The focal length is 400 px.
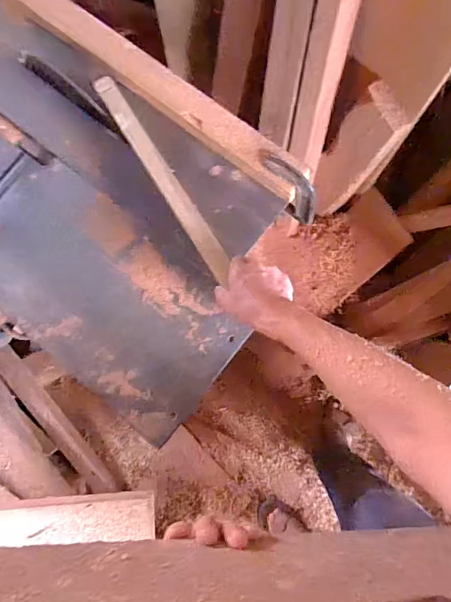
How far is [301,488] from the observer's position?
3.949ft

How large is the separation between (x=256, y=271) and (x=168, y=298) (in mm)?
166

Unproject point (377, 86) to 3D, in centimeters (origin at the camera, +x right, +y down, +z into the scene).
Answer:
(28.5, -39.7, 75.6)

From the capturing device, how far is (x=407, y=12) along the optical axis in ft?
2.29

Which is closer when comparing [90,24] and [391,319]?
[90,24]

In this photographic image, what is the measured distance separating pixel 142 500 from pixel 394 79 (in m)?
0.99

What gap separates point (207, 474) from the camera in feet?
4.00

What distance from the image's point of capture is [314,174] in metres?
0.99

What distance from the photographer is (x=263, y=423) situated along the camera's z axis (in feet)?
4.14

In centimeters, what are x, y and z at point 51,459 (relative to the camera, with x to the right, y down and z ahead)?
(-48.5, 44.7, 113.6)

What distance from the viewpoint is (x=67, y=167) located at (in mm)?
720

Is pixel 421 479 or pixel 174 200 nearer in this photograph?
pixel 421 479

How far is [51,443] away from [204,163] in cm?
90.0

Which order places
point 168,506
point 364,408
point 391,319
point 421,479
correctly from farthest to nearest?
point 168,506 → point 391,319 → point 364,408 → point 421,479

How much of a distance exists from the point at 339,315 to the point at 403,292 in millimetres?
179

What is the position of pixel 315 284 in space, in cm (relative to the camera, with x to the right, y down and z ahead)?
(25.2, -4.3, 111.2)

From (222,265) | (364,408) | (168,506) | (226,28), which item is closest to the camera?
(364,408)

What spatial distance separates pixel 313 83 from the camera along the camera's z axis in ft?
2.61

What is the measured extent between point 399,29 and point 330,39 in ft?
0.40

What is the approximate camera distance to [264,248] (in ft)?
3.63

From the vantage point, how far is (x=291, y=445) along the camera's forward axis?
48.82 inches

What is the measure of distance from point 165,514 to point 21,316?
781mm

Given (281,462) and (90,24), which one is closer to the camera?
(90,24)
